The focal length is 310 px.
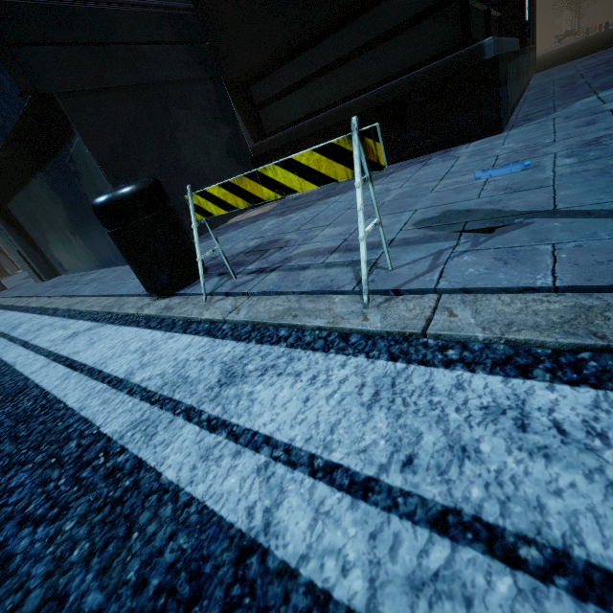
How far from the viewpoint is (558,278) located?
1136mm

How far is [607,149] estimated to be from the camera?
2074 millimetres

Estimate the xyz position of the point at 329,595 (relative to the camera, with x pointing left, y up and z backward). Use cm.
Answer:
(-5, -59, -63)

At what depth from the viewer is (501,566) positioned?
58cm

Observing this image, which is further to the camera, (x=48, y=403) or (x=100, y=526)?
(x=48, y=403)

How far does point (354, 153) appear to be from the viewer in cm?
135

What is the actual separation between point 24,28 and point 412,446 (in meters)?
5.40

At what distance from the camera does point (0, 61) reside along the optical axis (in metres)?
3.09

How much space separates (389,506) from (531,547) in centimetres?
27

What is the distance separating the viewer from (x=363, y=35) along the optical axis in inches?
173

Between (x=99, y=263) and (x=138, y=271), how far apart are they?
4057 millimetres

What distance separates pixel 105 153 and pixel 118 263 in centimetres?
197

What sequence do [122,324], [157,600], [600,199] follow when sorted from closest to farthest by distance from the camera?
[157,600], [600,199], [122,324]

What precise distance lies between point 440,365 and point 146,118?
17.0ft

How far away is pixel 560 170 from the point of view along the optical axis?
206 cm

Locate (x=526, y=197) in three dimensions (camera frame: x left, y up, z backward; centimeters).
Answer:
(-134, 66, -186)

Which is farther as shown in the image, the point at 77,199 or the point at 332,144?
the point at 77,199

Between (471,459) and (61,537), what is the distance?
4.13ft

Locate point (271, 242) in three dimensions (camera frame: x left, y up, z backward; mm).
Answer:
(352, 640, -3082)

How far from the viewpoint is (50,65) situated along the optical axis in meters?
3.51

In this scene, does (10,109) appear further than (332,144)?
Yes

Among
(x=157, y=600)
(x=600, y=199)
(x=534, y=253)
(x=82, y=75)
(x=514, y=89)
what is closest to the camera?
(x=157, y=600)

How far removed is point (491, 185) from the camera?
7.45ft
